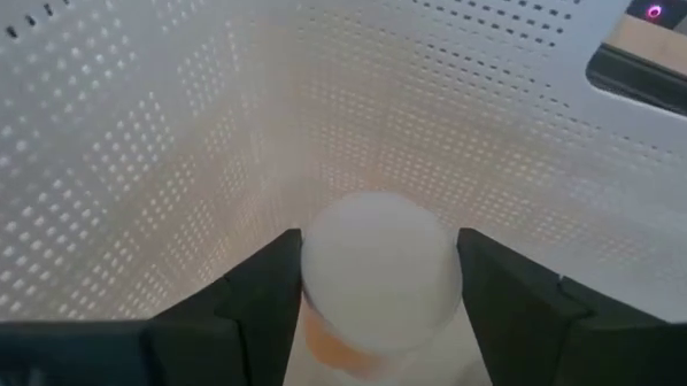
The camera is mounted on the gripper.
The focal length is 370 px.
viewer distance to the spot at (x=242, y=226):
21.5 centimeters
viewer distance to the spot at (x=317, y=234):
9.6 centimeters
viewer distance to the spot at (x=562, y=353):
6.1 centimeters
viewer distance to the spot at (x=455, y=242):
10.1 centimeters
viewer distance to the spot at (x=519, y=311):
7.2 centimeters
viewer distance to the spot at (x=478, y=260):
8.9 centimeters
